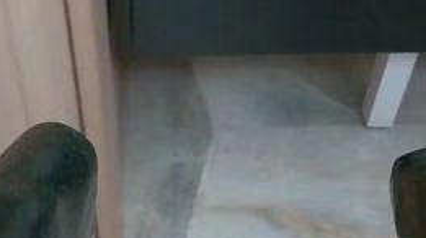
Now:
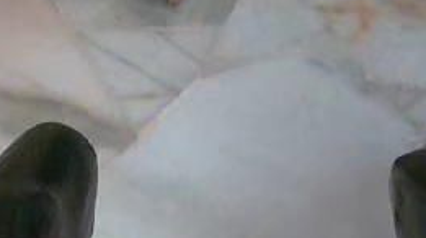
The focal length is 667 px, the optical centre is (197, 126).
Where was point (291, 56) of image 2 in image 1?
out of view
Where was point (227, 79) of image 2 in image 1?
out of view
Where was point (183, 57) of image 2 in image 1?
out of view
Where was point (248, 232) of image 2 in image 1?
out of view
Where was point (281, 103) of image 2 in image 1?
out of view
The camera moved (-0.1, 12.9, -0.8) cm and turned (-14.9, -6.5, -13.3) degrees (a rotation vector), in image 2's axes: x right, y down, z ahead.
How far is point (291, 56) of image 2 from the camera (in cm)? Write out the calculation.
Match in image 1: out of view, so can't triangulate
Depth ≈ 76.0 cm
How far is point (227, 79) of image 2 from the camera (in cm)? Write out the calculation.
Match in image 1: out of view, so can't triangulate
Depth ≈ 73.8 cm
